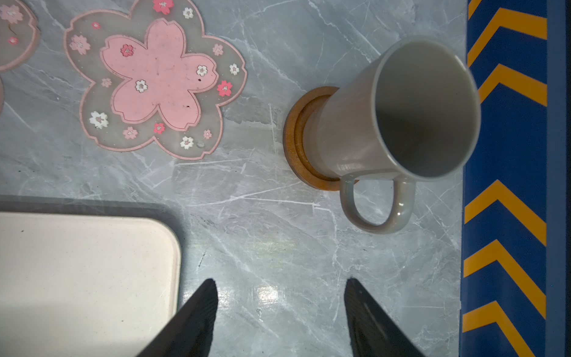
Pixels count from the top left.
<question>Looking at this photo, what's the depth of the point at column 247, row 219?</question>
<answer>0.215 m</answer>
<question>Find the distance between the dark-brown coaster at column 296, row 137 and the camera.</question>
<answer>0.217 m</answer>
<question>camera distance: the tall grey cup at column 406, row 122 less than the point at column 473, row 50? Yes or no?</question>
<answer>yes</answer>
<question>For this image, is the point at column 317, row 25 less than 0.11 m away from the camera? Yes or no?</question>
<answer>no</answer>
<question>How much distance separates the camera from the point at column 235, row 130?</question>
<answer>0.210 m</answer>
